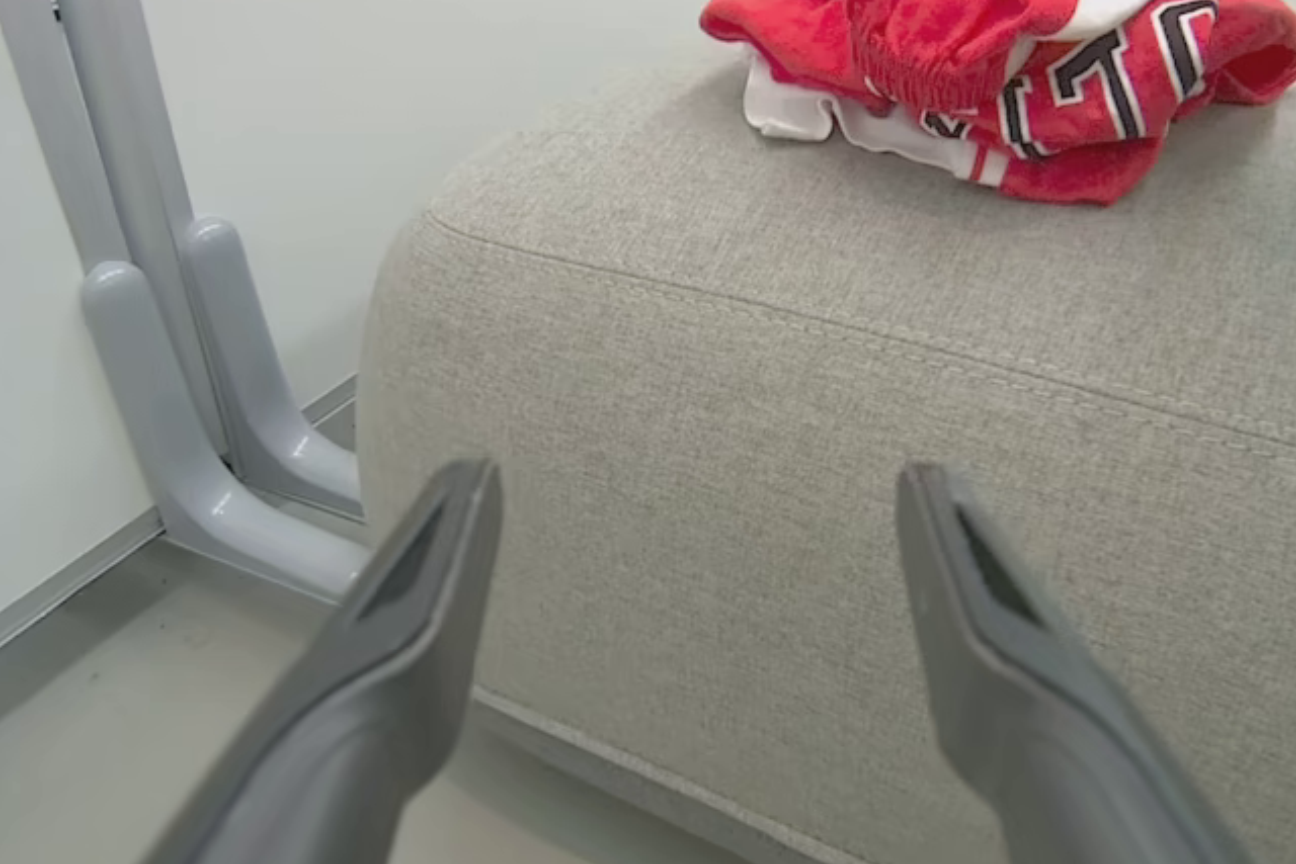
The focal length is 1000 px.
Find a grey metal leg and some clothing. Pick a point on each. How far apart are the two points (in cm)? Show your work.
Grey metal leg: at (223, 519), depth ≈ 58.7 cm
Clothing: at (1015, 29), depth ≈ 29.4 cm
Difference across the image ≈ 40.2 cm
Depth difference = 58.7 − 29.4 = 29.3 cm
Straight-line distance = √(difference across the image² + depth difference²) = √(40.2² + 29.3²) = 49.7 cm
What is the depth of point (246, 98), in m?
0.580
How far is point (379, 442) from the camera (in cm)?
41.2
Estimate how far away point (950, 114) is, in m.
0.321
